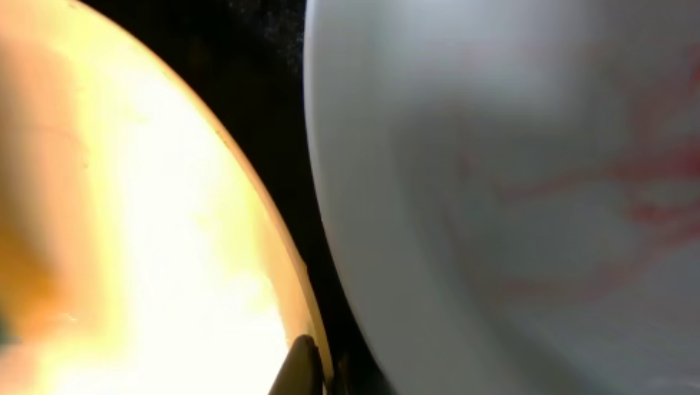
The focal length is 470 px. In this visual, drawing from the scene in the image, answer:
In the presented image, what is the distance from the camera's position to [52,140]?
0.379 feet

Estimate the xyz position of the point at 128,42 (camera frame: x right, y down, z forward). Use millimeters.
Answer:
(-53, -37, 107)

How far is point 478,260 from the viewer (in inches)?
3.91

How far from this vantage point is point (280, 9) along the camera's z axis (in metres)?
0.099

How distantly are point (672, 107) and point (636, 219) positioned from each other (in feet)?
0.072

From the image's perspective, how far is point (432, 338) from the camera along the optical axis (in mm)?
99

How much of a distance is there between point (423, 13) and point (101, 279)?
0.103 metres

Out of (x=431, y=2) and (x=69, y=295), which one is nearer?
(x=431, y=2)

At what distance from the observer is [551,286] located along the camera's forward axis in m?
0.100

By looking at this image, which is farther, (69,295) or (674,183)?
(69,295)

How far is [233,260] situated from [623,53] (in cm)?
9.2

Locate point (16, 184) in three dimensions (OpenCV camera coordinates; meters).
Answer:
(-0.090, -0.004, 0.119)

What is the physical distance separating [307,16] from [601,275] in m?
0.080

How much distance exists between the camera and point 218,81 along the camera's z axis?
0.105m

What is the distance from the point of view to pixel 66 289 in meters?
0.121

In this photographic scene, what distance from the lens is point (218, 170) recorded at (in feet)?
0.356
